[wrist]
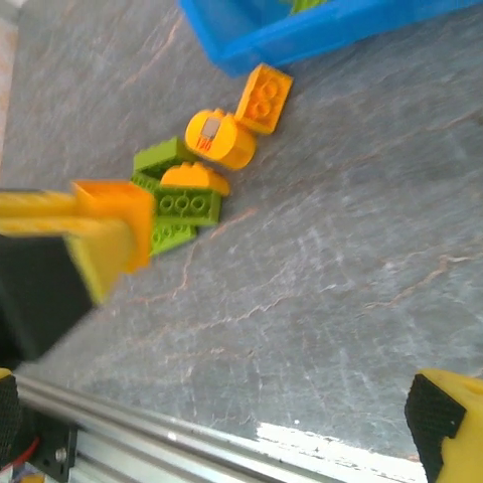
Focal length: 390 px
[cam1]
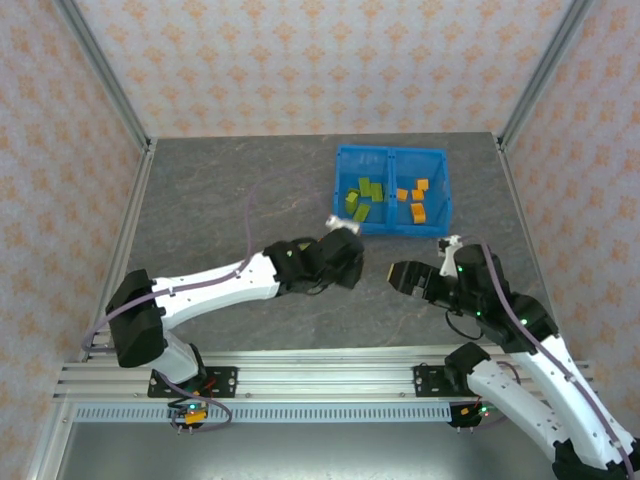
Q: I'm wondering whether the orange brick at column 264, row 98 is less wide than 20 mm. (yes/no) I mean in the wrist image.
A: no
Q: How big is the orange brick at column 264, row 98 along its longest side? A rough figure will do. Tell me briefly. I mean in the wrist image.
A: around 53 mm
